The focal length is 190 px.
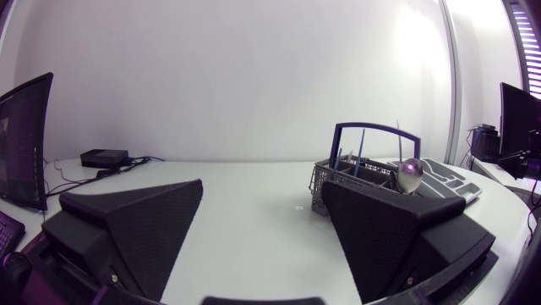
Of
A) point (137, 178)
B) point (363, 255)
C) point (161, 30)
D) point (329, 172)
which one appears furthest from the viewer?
point (161, 30)

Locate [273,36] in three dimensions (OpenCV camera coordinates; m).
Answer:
(0.046, -0.427, 0.728)

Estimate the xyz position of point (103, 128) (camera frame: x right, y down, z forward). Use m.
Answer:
(-0.803, -0.050, 0.721)

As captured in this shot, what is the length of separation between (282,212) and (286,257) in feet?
0.507

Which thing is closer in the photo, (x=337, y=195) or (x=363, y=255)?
(x=363, y=255)

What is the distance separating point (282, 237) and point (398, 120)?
0.929m

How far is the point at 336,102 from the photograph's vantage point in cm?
81.1

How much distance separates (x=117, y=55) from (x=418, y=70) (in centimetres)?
164.6

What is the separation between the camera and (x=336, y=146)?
1.460ft

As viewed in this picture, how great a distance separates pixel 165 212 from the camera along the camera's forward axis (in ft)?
0.211

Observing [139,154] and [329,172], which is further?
[139,154]

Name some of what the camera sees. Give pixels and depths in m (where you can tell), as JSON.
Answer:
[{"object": "leaning spoon", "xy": [412, 170], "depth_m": 0.273}, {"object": "drawer organizer", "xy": [448, 179]}, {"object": "cutlery basket", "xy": [359, 180], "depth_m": 0.316}]

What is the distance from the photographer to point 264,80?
2.499 feet

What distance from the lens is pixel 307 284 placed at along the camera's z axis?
217mm

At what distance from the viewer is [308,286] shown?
212mm

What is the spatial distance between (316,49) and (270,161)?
21.10 inches

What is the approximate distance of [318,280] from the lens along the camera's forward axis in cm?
22.3

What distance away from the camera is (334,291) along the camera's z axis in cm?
19.6
